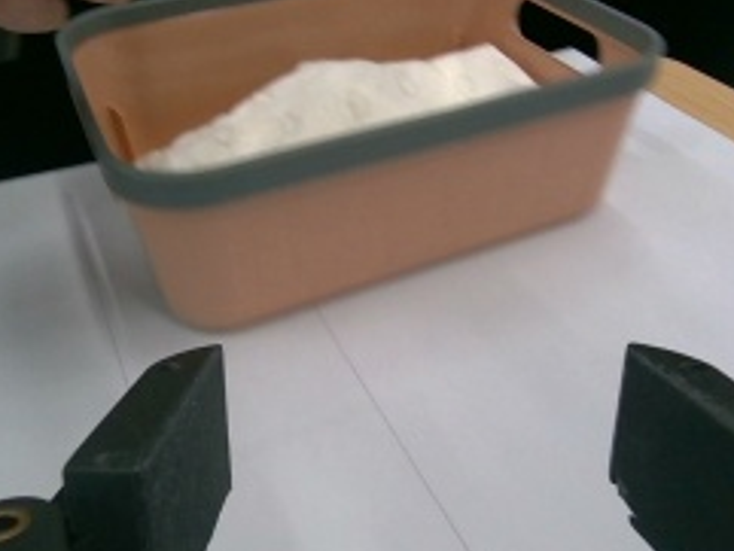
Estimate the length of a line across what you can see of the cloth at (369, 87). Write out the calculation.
Actual size ≈ 20.4 cm
Edges: (181, 134), (500, 55)
Size in pixels = √((500 - 181)² + (134 - 55)²) = 329 px
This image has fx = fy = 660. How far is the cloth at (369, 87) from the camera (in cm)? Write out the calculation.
Depth = focal length × actual size / size in pixels = 660 × 20.4 / 329 = 40.9 cm
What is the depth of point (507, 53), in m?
0.421
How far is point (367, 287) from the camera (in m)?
0.328
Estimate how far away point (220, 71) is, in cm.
40.1
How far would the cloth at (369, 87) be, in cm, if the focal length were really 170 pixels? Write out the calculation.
Depth = focal length × actual size / size in pixels = 170 × 20.4 / 329 = 10.5 cm
